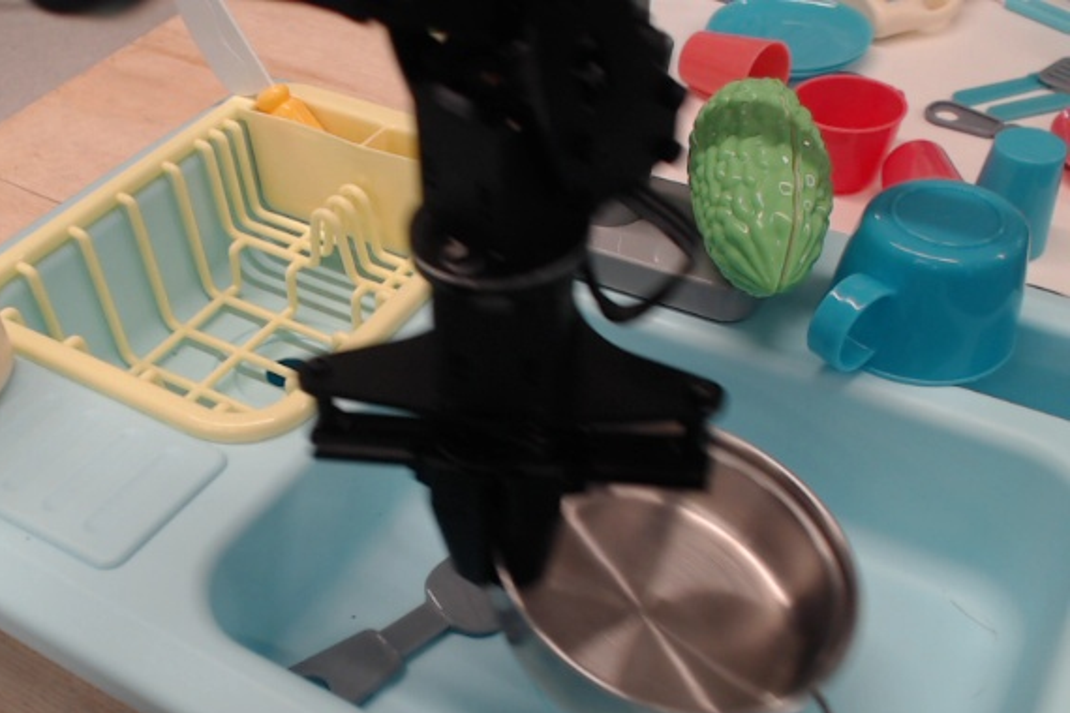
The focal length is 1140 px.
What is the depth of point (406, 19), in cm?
16.8
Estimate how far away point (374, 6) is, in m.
0.163
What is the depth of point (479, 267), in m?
0.231
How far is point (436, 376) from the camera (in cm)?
27.6
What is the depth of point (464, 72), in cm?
21.9
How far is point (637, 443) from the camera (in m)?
0.282
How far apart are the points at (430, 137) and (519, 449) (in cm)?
8.7
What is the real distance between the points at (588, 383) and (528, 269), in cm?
5.0
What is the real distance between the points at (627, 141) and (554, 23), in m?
0.038
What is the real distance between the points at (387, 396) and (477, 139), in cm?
7.6
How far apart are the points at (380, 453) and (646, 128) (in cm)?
11.0
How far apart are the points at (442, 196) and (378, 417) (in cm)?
7.6
